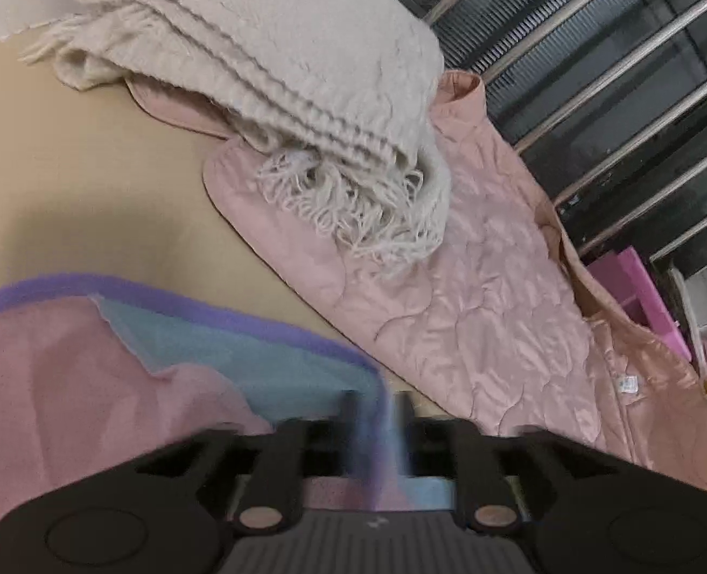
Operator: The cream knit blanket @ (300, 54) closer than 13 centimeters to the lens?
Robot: No
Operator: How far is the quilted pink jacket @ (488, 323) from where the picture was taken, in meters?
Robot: 0.335 meters
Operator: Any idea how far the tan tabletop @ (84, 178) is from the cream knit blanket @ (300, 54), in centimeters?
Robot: 14.9 centimeters
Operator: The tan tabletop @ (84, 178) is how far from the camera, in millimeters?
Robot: 173 millimeters
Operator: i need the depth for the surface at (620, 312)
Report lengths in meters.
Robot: 0.527 meters
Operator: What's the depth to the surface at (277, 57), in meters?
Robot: 0.217 meters
